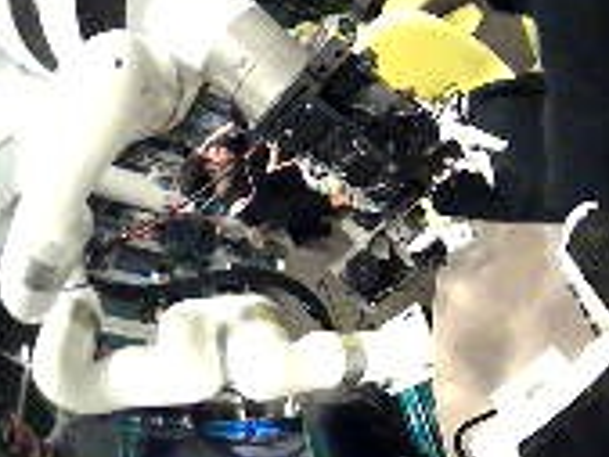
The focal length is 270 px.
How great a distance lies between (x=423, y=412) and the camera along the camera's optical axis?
42.6cm

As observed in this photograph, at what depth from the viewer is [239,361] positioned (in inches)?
14.60

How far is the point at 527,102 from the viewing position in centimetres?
26.2

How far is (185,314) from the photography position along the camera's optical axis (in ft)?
1.279

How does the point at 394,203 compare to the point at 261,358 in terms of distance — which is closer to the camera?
the point at 394,203

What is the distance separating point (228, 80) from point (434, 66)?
0.794m

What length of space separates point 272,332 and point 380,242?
22.8 cm

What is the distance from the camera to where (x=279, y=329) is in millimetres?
405

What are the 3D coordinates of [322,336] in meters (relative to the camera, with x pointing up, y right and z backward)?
(-0.172, 0.022, -0.424)

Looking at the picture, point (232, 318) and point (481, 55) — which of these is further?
point (481, 55)

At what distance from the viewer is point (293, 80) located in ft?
0.532

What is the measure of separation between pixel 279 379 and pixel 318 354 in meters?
0.072

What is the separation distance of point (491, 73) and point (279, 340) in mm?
927

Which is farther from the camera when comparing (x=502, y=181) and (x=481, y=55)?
(x=481, y=55)

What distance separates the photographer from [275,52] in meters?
0.175

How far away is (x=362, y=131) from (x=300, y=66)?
0.215 ft

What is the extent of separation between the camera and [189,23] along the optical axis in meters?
0.170

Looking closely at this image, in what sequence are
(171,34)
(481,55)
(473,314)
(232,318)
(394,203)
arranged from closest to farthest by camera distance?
(171,34)
(394,203)
(473,314)
(232,318)
(481,55)

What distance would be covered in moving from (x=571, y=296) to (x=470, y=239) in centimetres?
14.5

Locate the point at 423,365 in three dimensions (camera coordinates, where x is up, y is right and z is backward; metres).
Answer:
(-0.259, 0.202, -0.438)

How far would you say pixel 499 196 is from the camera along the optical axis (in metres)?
0.295

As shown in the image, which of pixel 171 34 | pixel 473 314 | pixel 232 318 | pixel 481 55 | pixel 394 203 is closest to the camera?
pixel 171 34

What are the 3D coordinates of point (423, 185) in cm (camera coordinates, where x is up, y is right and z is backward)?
(3.9, 10.6, -22.7)
